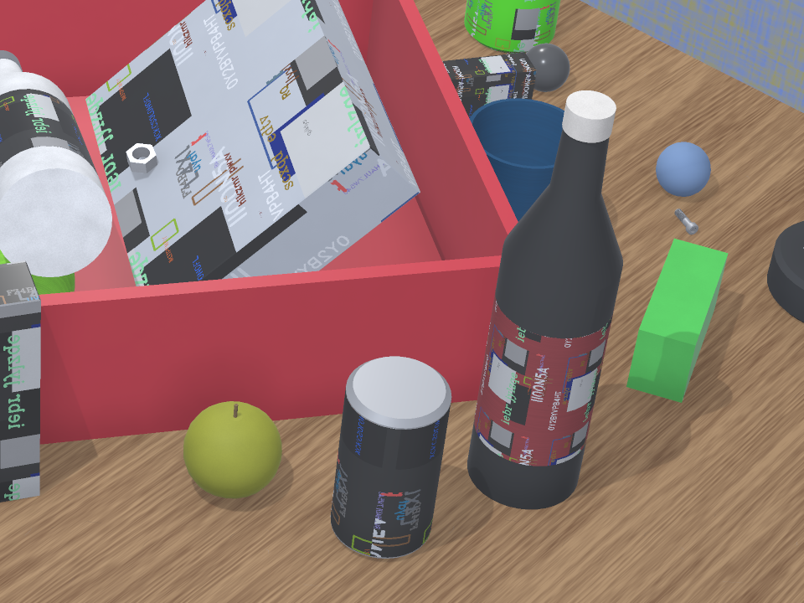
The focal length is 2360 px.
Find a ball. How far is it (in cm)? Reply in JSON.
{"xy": [682, 169], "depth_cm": 182.2}
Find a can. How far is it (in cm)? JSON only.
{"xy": [389, 456], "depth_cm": 145.3}
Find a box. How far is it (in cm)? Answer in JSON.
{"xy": [249, 144], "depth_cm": 163.5}
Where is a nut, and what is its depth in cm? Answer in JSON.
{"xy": [141, 152], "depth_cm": 169.2}
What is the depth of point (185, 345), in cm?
154.0
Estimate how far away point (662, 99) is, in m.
1.95
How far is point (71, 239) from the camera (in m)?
1.52
